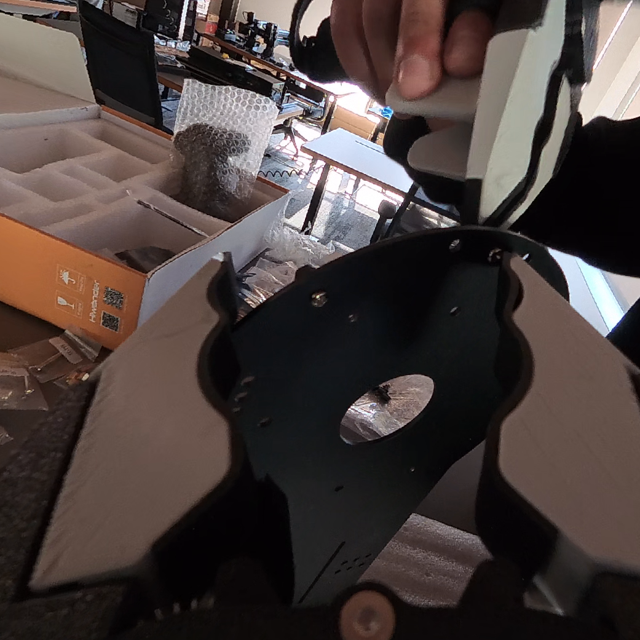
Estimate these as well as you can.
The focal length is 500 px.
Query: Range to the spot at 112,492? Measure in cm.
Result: 7 centimeters
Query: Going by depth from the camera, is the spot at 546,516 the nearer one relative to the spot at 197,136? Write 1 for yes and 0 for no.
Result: 1
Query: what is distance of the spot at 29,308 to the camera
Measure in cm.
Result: 46 centimeters
